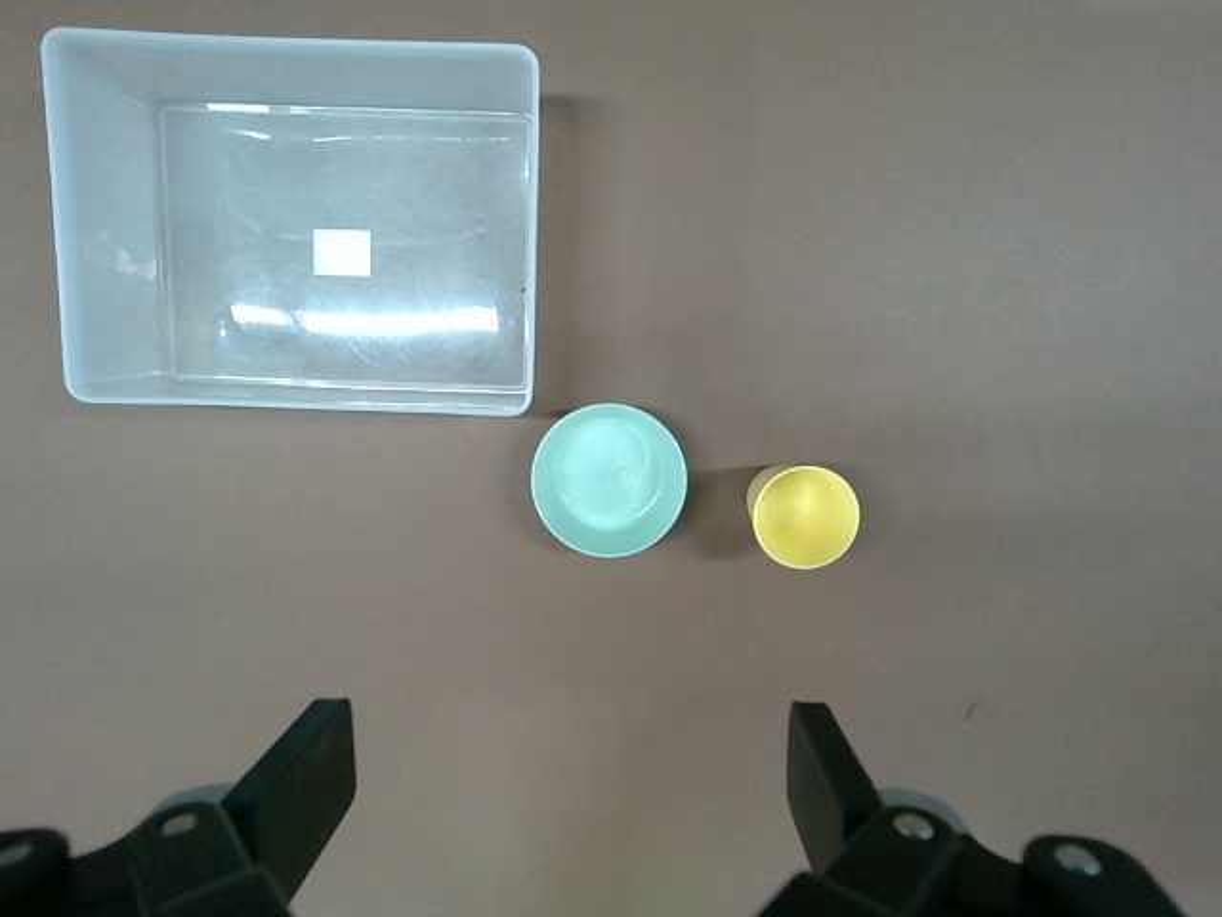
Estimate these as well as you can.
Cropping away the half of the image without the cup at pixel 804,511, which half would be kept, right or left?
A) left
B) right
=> B
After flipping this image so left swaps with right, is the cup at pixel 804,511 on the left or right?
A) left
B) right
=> A
